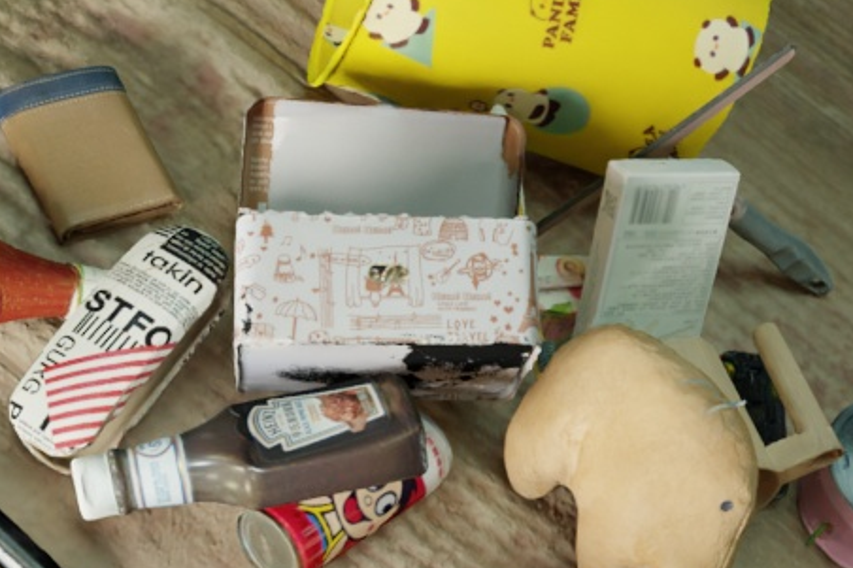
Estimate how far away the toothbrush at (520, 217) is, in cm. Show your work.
Edges: (511, 115), (521, 387)
Real span across the line of sight ~ 17.5 cm
Span in the image = sqrt((521 - 511)**2 + (387 - 115)**2) = 272 px
Focal length ~ 1730 px
Depth = focal length * real span / span in the image = 1730 * 17.5 / 272 = 111.3 cm
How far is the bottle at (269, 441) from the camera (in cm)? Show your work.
Edges: (73, 487), (423, 423)
Real span across the line of sight ~ 20.1 cm
Span in the image = sqrt((423 - 73)**2 + (487 - 423)**2) = 356 px
Depth = focal length * real span / span in the image = 1730 * 20.1 / 356 = 97.7 cm
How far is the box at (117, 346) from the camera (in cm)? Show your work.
Edges: (200, 230), (39, 460)
Real span across the line of sight ~ 16.5 cm
Span in the image = sqrt((200 - 39)**2 + (460 - 230)**2) = 281 px
Depth = focal length * real span / span in the image = 1730 * 16.5 / 281 = 101.6 cm
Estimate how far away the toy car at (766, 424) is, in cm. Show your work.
Edges: (729, 348), (772, 502)
Real span across the line of sight ~ 10.6 cm
Span in the image = sqrt((772 - 729)**2 + (502 - 348)**2) = 160 px
Depth = focal length * real span / span in the image = 1730 * 10.6 / 160 = 114.6 cm
